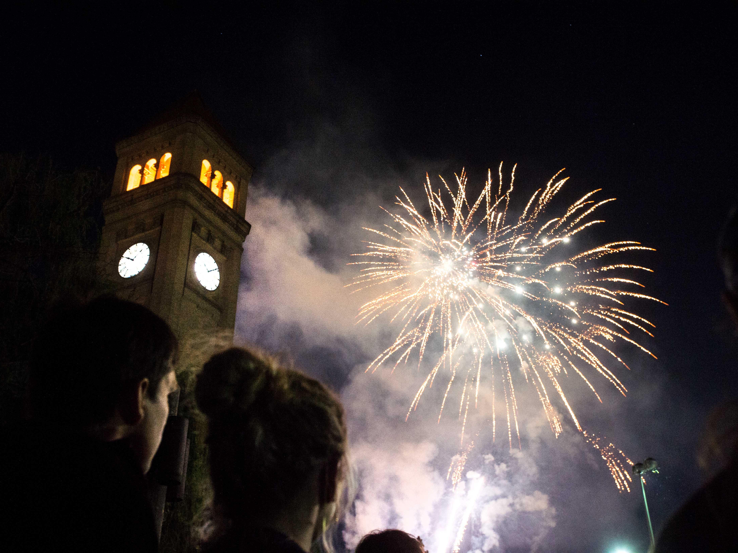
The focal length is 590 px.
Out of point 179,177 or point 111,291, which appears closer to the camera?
point 111,291

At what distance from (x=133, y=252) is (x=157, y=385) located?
1205 inches

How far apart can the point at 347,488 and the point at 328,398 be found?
0.46m

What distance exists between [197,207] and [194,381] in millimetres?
30173

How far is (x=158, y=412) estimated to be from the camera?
92.7 inches

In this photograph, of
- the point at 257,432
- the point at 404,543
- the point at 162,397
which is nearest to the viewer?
the point at 257,432

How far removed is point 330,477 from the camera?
2.04 m

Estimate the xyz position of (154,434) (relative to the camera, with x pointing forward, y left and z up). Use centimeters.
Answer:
(233, 85, -63)

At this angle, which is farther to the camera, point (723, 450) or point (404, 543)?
point (404, 543)

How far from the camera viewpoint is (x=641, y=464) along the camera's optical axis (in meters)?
19.4

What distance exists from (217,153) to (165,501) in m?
33.2

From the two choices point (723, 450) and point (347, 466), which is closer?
point (723, 450)

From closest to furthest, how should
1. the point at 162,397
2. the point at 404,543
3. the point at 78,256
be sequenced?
the point at 162,397 < the point at 404,543 < the point at 78,256

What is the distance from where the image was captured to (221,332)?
2817 millimetres

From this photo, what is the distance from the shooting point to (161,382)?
236 cm

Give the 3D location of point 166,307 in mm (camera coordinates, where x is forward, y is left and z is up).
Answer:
(27418, 9414, -1434)

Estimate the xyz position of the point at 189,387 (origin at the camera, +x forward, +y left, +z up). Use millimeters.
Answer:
(2949, 896, -555)

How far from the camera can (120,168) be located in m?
34.5

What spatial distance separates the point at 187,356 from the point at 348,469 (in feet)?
3.49

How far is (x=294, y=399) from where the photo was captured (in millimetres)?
2075

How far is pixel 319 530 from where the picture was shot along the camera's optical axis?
80.2 inches

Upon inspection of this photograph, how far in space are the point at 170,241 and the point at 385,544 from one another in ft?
90.4

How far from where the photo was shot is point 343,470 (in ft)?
7.00
